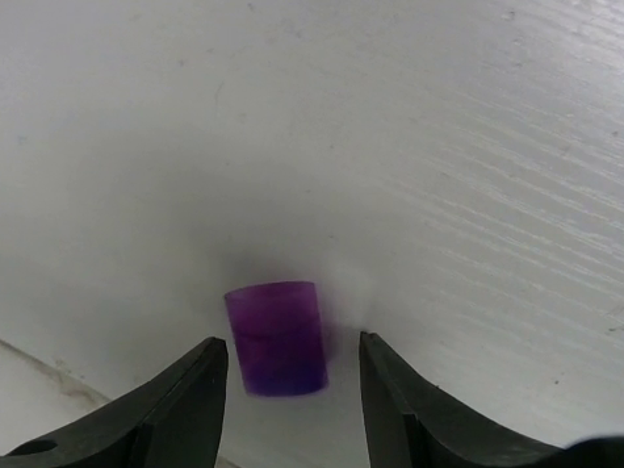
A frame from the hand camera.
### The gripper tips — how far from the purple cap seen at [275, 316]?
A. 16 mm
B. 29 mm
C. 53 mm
A

